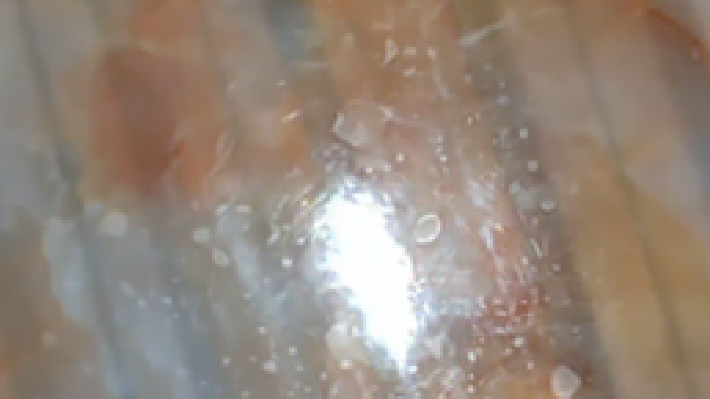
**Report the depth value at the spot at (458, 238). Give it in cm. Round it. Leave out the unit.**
31

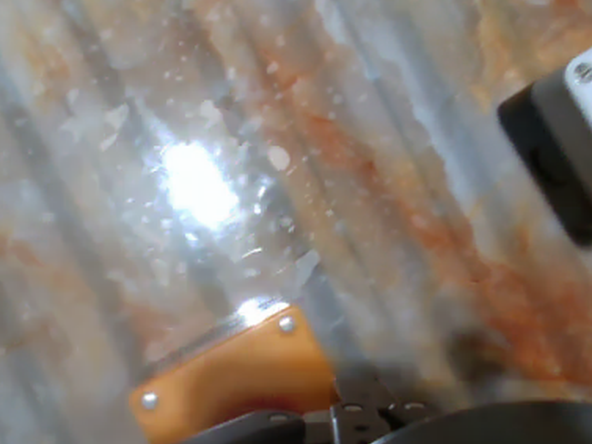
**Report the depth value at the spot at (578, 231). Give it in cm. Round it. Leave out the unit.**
35

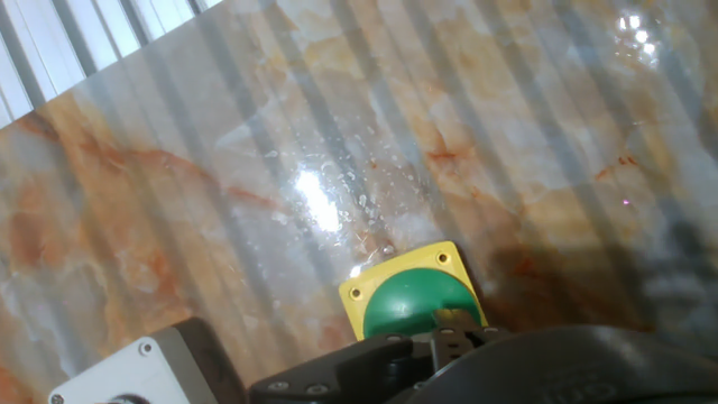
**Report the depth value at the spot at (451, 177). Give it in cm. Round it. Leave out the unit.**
35

